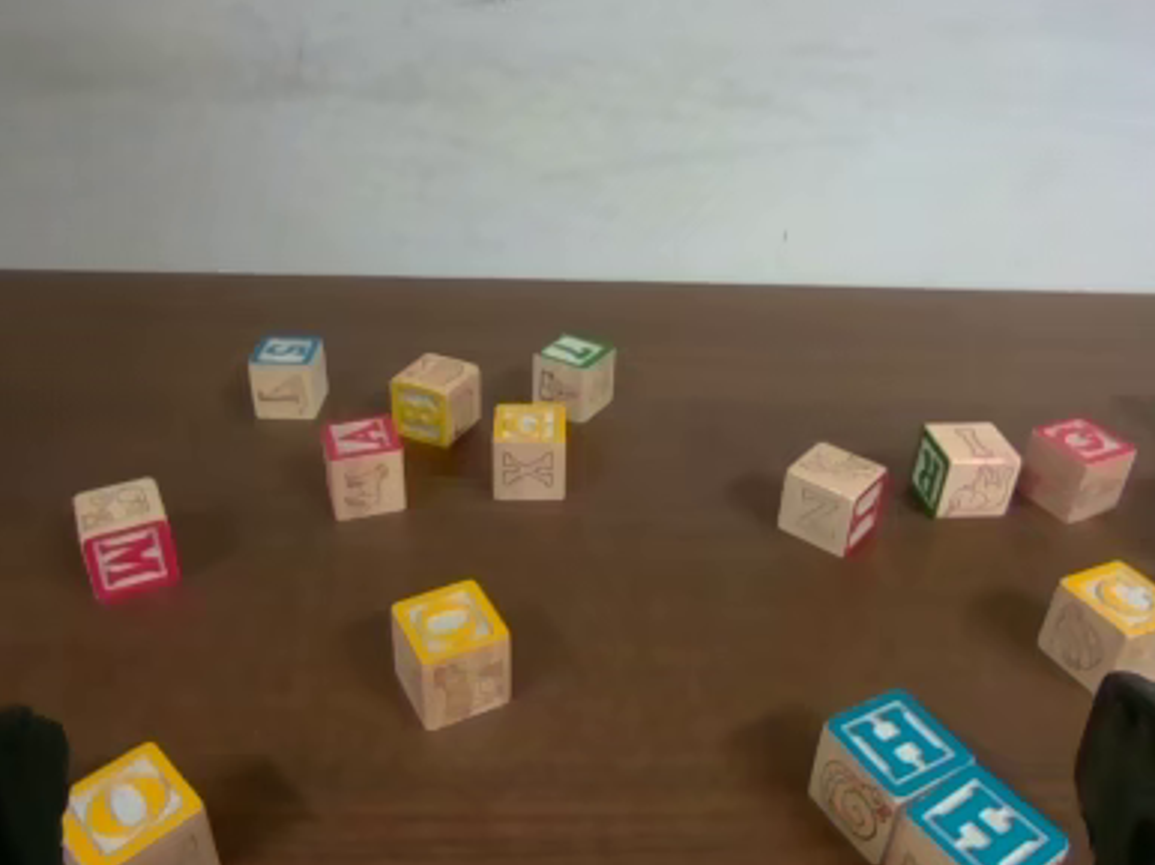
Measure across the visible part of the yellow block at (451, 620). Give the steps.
Physical size ≈ 2.9 cm
Endpoints: (406, 636), (491, 607)
Size in the image = √((491 - 406)² + (636 - 607)²) = 90 px
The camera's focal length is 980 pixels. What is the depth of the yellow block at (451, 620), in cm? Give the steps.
Depth = focal length × physical size / size in the image = 980 × 2.9 / 90 = 31.6 cm
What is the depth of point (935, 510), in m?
0.414
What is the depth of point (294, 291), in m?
0.617
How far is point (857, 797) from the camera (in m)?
0.272
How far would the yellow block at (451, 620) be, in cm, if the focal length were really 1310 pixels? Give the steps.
Depth = focal length × physical size / size in the image = 1310 × 2.9 / 90 = 42.2 cm
